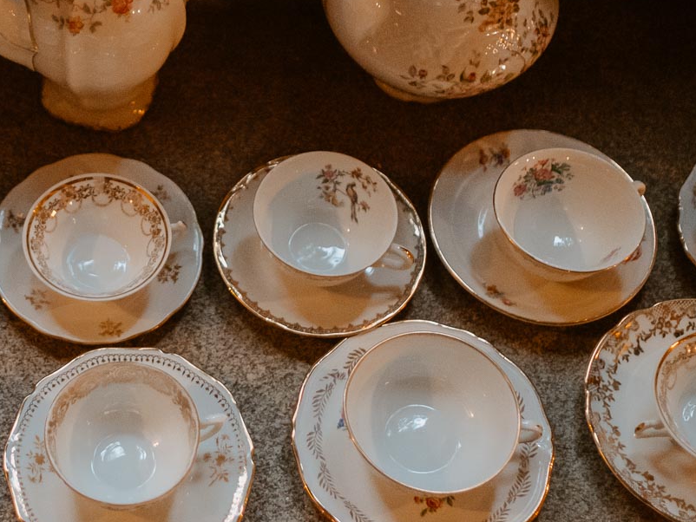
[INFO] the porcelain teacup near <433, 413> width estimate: 105 mm
